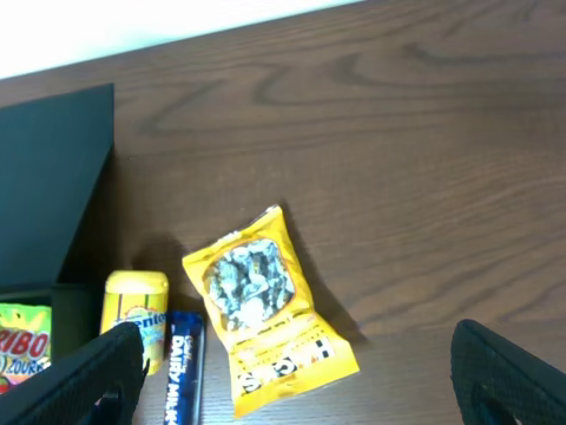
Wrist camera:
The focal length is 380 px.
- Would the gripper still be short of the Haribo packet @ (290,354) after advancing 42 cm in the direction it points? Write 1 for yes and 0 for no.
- 0
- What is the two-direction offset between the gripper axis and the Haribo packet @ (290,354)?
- left 0.2 cm, then down 18.0 cm
